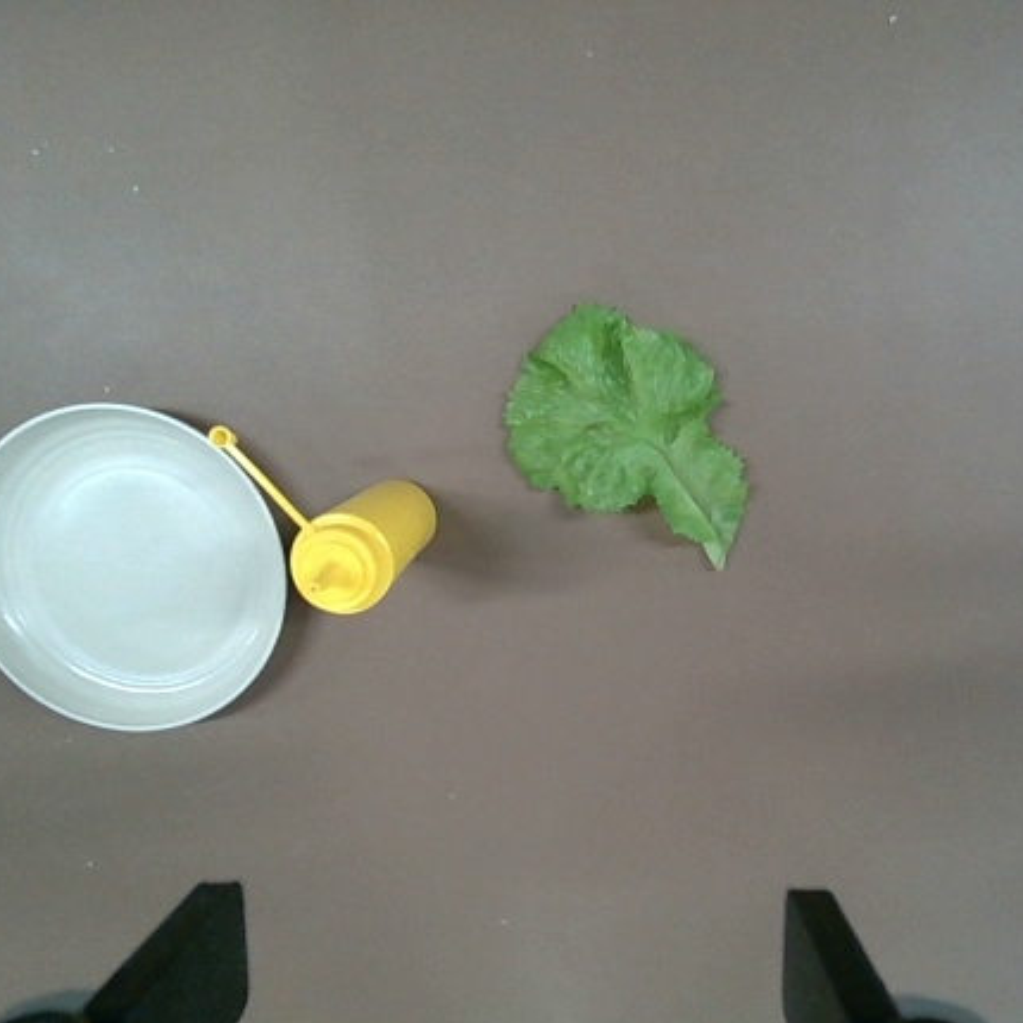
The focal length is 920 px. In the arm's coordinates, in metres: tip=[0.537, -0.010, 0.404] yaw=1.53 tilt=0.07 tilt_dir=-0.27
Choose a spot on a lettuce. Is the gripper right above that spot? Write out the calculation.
Lettuce: pixel (624, 429)
Going straight down, the gripper lands at: (569, 554)
Error right in the picture ≈ 0.033 m
Error up in the picture ≈ 0.075 m
Picture right, in the arm's axes = (cos(yaw), sin(yaw)) = (cos(1.53), sin(1.53)) = (0.041, 0.999)
Picture up, in the arm's axes = (-sin(yaw), cos(yaw)) = (-0.999, 0.041)
Move = error right * picture right + error up * picture up = 0.033 * (0.041, 0.999) + 0.075 * (-0.999, 0.041) = (-0.074, 0.036) m
Target = tip + move = (0.537, -0.010) + (-0.074, 0.036) = (0.463, 0.026) m
Distance to move = sqrt((-0.074)^2 + 0.036^2) = 0.082 m
Lined up (within 0.02 m)? 0.082 >= 0.02, so no
